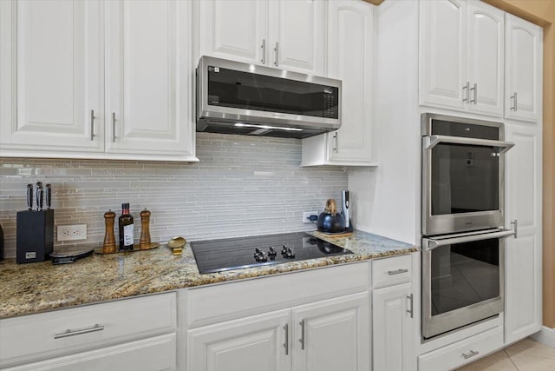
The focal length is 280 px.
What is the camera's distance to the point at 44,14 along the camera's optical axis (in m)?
1.20

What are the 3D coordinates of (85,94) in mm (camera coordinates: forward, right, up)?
(1268, -856, 406)

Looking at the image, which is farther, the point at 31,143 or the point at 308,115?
the point at 308,115

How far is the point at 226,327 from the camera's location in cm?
122

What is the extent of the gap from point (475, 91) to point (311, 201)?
4.33 ft

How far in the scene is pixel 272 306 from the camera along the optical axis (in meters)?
1.31

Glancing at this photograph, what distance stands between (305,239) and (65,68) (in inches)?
60.1

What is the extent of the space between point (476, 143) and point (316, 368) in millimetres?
1627

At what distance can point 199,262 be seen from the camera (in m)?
1.36

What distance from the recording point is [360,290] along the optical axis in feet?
4.99

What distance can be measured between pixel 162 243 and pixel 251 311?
0.73 metres

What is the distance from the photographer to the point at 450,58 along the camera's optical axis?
1.80 metres

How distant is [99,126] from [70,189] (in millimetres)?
467

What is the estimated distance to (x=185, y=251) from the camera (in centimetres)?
155

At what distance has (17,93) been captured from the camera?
1.17 metres

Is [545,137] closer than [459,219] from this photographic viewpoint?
No

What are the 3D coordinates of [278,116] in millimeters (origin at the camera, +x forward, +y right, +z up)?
(1483, 7, 357)

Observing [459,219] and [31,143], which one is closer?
[31,143]

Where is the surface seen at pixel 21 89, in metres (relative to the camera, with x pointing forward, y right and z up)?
(1.17, -1.06, 0.39)

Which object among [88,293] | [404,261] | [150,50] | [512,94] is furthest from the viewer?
[512,94]

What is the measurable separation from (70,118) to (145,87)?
346 mm

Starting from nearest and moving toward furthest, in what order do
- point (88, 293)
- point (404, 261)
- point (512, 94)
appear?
point (88, 293) → point (404, 261) → point (512, 94)

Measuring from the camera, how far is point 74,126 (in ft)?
4.10
